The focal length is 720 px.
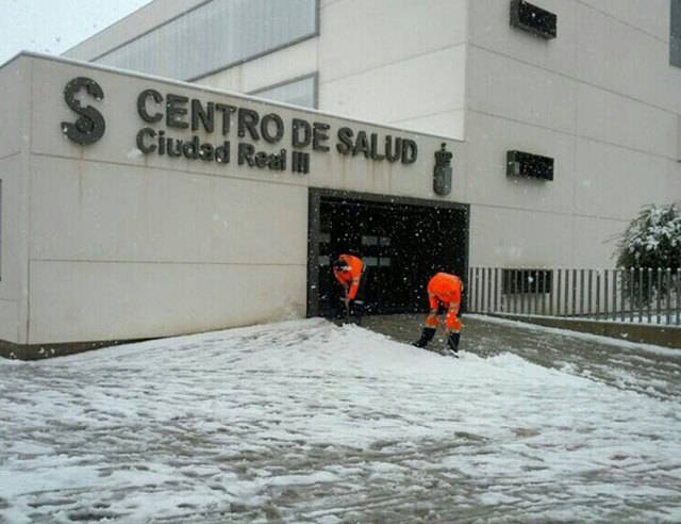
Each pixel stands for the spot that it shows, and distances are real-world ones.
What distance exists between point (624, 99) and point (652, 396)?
586 inches

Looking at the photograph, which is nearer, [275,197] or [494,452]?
[494,452]

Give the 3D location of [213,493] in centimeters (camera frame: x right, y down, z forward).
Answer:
(-88, 161, 502)

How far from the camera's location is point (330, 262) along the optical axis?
16922mm

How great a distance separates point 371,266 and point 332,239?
1337 millimetres

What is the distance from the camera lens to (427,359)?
1122 centimetres

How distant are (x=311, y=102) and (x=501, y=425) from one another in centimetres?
1527

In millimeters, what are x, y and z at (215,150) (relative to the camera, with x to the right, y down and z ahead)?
(-2261, -2011, 13070)

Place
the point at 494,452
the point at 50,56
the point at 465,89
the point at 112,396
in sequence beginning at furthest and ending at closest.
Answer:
the point at 465,89 → the point at 50,56 → the point at 112,396 → the point at 494,452

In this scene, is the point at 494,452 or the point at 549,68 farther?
the point at 549,68

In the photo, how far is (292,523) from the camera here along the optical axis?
4504 millimetres

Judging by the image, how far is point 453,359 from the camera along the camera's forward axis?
444 inches

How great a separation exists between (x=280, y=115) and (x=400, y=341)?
4946 mm

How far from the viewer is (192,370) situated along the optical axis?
10.3 meters

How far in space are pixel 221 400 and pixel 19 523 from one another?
156 inches

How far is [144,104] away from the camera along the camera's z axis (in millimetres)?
12219

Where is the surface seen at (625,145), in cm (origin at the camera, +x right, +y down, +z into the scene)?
(868, -355, 2205)

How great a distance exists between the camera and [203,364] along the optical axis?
1074cm

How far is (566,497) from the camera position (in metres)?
5.12

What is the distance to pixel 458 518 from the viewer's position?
4711 mm

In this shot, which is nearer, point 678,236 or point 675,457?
point 675,457

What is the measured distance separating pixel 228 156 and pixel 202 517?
9405 mm

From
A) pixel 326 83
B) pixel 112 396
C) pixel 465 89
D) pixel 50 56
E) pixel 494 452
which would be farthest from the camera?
pixel 326 83
